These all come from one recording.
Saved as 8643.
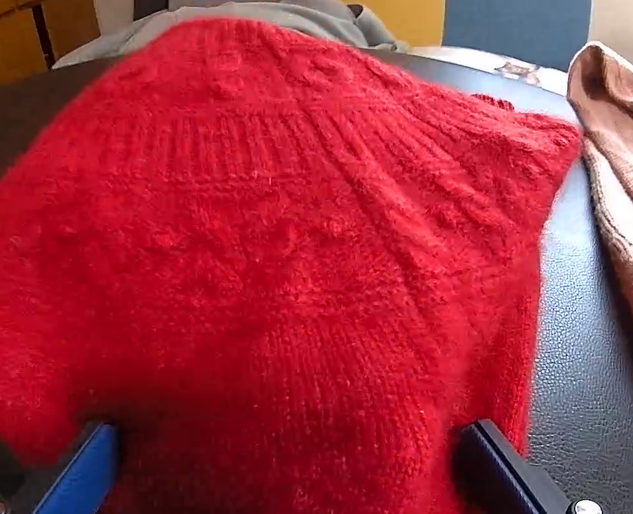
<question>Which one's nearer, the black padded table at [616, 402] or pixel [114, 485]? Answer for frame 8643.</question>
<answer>pixel [114, 485]</answer>
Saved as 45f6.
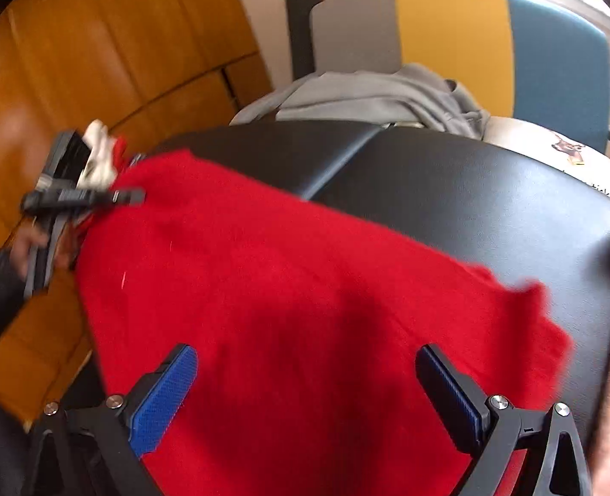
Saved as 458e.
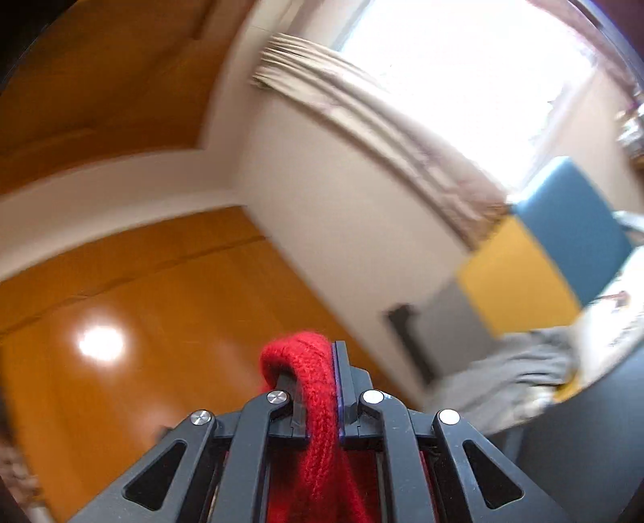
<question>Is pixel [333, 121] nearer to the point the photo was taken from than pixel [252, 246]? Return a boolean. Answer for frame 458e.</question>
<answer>True</answer>
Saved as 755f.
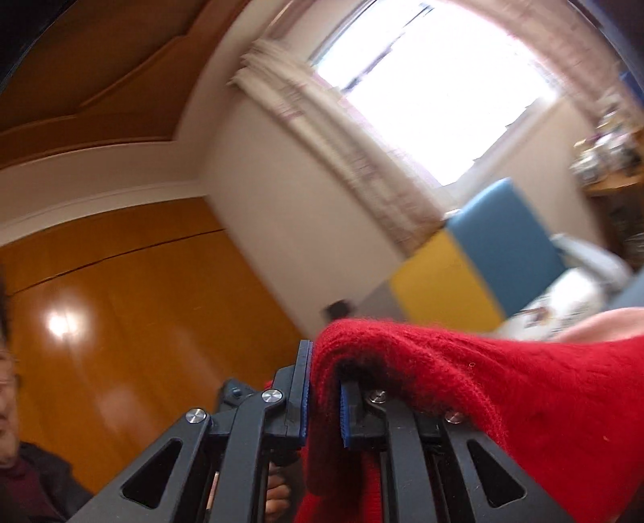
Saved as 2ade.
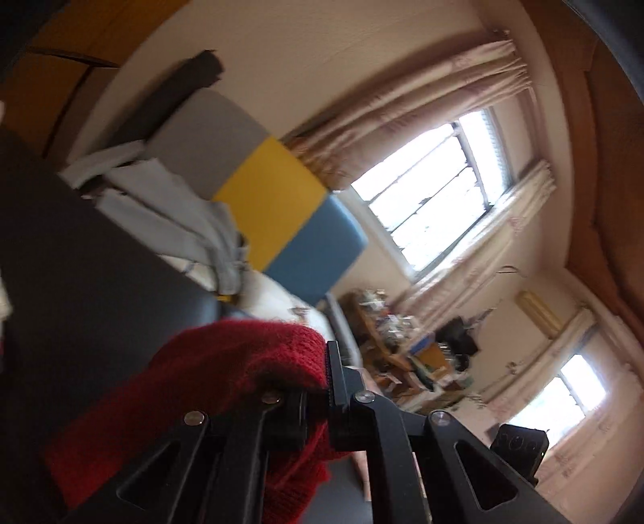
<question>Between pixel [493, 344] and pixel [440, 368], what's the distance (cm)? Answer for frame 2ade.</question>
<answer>118.4</answer>
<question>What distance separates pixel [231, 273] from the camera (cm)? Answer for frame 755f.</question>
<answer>181.2</answer>
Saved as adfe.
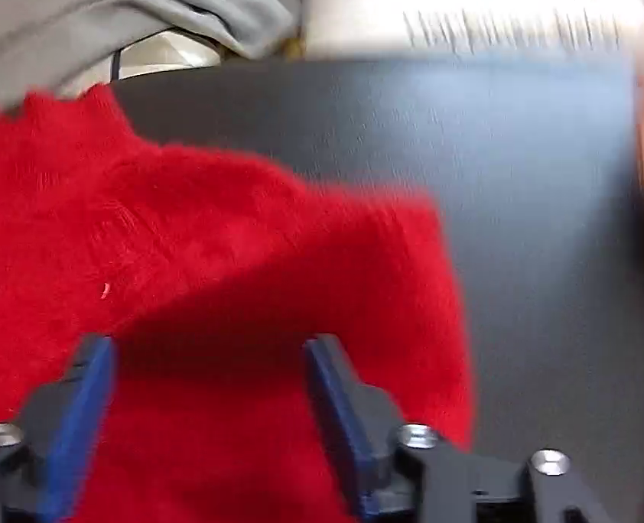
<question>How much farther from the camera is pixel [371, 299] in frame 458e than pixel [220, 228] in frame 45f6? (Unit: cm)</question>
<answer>131.1</answer>
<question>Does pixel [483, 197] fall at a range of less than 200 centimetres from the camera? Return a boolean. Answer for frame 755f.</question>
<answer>True</answer>
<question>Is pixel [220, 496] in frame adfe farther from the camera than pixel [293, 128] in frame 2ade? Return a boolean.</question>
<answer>False</answer>
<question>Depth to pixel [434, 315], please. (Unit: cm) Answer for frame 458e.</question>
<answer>110.5</answer>
